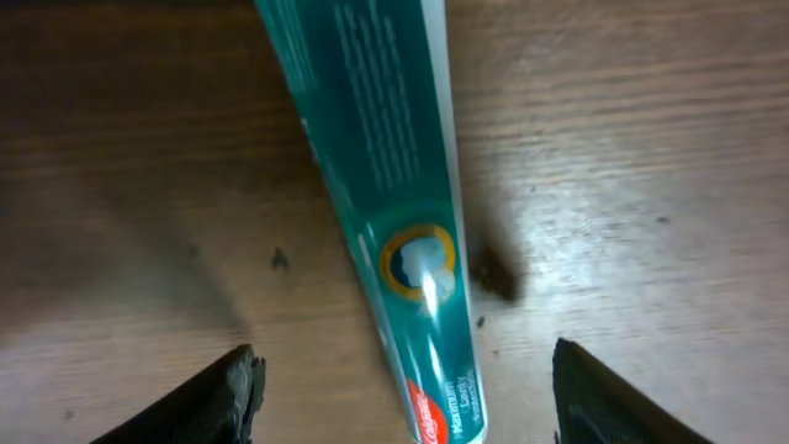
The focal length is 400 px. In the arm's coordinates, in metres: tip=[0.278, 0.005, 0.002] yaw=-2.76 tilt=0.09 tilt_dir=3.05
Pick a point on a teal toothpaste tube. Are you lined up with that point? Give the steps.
Teal toothpaste tube: pixel (393, 196)
Where the gripper would land: (390, 367)
Gap right in the image ≈ 0.001 m
Gap up in the image ≈ 0.045 m
Image right, in the arm's axes = (cos(yaw), sin(yaw)) = (cos(-2.76), sin(-2.76)) = (-0.928, -0.372)
Image up, in the arm's axes = (-sin(yaw), cos(yaw)) = (0.372, -0.928)
Move = gap right * image right + gap up * image up = 0.001 * (-0.928, -0.372) + 0.045 * (0.372, -0.928) = (0.016, -0.042) m
Target = tip + move = (0.278, 0.005) + (0.016, -0.042) = (0.294, -0.037) m
Length of the move = sqrt(0.016^2 + (-0.042)^2) = 0.045 m
Lined up (within 0.02 m)? 0.045 >= 0.02, so no
